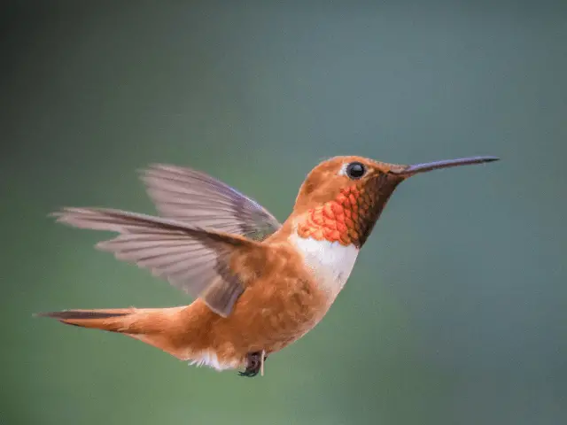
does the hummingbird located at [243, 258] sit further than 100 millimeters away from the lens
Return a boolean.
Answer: true
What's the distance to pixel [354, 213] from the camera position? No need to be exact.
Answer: 157 millimeters
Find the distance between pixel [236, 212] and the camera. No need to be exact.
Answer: 187 millimeters
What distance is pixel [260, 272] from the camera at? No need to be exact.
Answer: 160 millimeters
